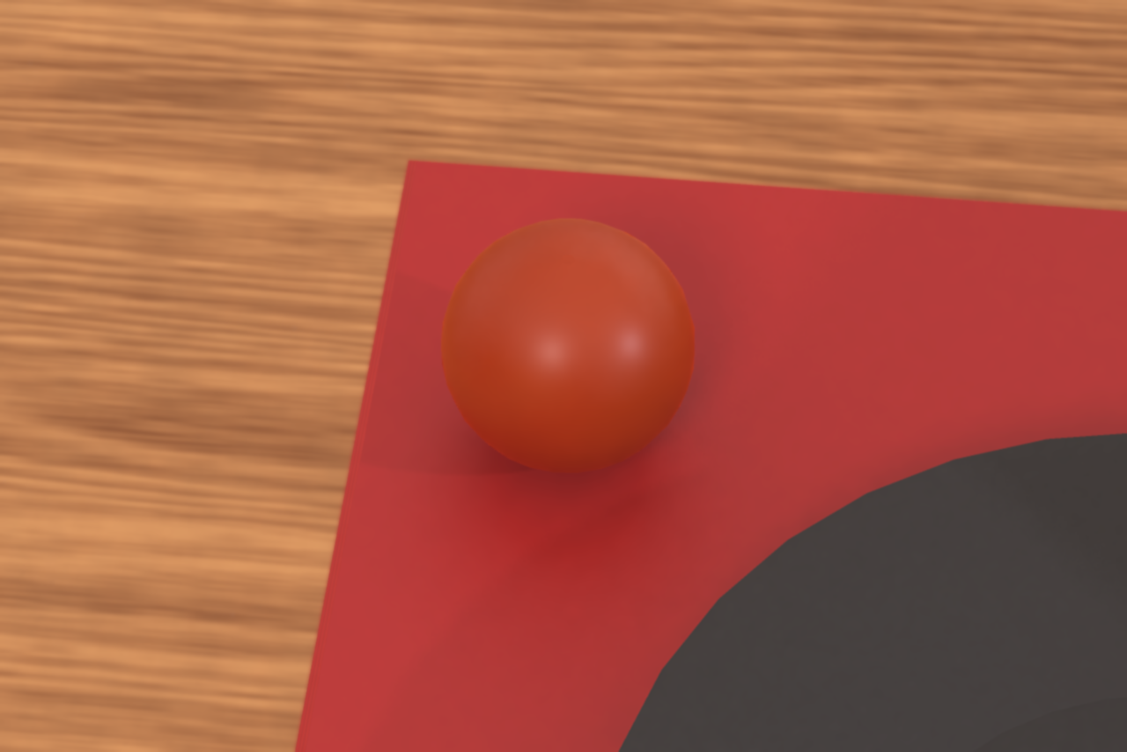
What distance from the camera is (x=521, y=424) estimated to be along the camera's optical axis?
0.41m

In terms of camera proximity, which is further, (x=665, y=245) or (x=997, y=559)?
(x=665, y=245)

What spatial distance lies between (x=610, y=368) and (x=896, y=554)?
0.05m

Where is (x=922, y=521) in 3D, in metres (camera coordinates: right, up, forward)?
(0.054, -0.022, 0.410)

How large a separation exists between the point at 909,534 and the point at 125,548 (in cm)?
97.9

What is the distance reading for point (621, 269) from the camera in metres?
0.41

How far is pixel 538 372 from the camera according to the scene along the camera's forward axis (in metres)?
0.41

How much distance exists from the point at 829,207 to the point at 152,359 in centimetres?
98.6

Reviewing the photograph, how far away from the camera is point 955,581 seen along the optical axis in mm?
408

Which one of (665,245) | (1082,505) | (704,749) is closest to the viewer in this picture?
(704,749)

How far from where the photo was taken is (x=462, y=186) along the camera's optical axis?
47.9 cm

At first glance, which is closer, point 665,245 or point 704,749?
point 704,749

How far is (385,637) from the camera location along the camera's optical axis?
16.44 inches

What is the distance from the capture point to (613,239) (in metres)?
0.42

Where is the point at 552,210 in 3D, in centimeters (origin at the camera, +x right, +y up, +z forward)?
(-0.2, 2.9, 47.5)

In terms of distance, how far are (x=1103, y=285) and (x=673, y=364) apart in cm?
8.9

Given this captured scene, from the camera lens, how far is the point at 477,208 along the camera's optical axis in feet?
1.56

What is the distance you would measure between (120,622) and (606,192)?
2.898 feet

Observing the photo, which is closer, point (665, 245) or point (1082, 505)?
point (1082, 505)

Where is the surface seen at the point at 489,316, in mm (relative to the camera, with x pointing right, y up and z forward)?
(-11, 9, 413)

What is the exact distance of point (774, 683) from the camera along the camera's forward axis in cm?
39.4

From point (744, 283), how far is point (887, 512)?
68 mm

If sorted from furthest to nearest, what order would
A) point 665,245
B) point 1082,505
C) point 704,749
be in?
point 665,245
point 1082,505
point 704,749
